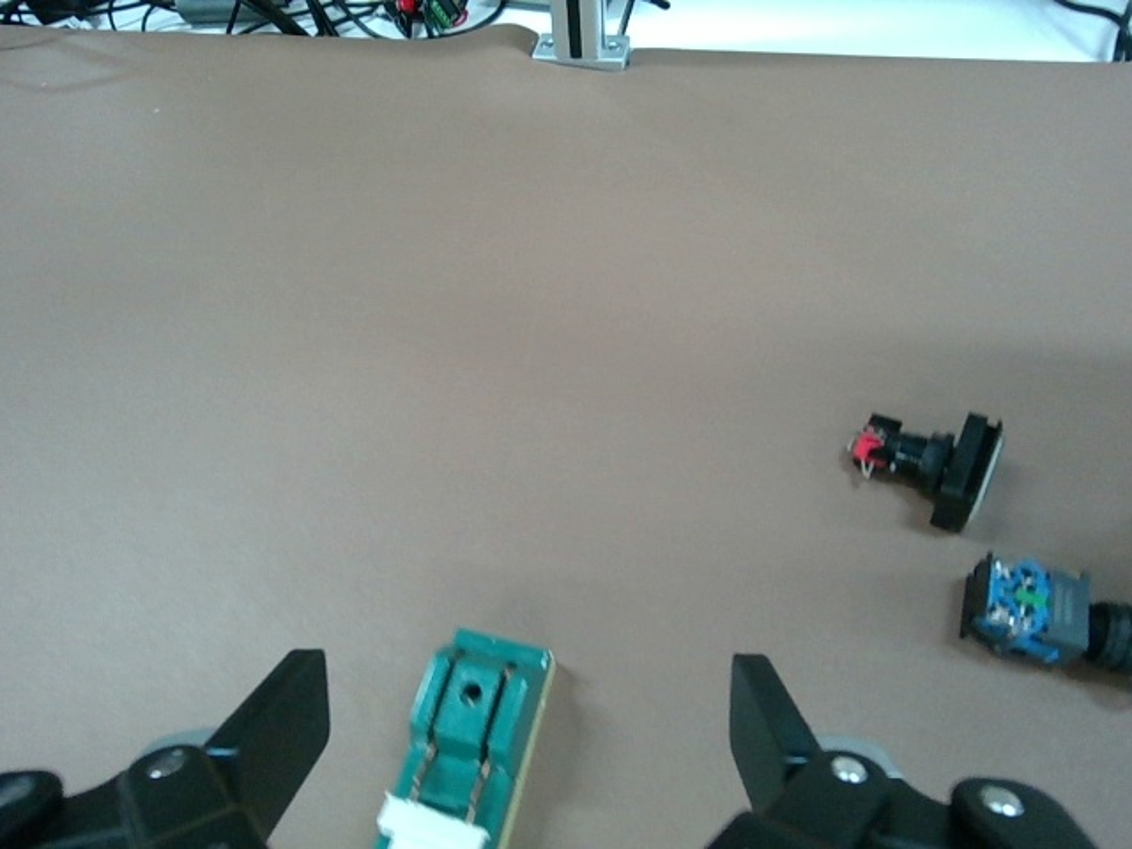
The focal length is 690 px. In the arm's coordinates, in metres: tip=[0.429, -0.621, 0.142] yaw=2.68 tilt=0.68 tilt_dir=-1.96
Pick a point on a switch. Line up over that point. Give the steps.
Switch: at (474, 734)
Spot straight below the gripper: (571, 775)
Offset right in the image ≈ -0.034 m
Offset up in the image ≈ 0.009 m
Image right, in the arm's axes = (cos(yaw), sin(yaw)) = (cos(2.68), sin(2.68)) = (-0.895, 0.445)
Image up, in the arm's axes = (-sin(yaw), cos(yaw)) = (-0.445, -0.895)
Move = offset right × image right + offset up × image up = -0.034 × (-0.895, 0.445) + 0.009 × (-0.445, -0.895) = (0.026, -0.023) m
New position = tip + move = (0.429, -0.621) + (0.026, -0.023) = (0.455, -0.644) m
Length of the move = √(0.026² + (-0.023)²) = 0.035 m
Lined up already (within 0.02 m)? 0.035 ≥ 0.02, so no
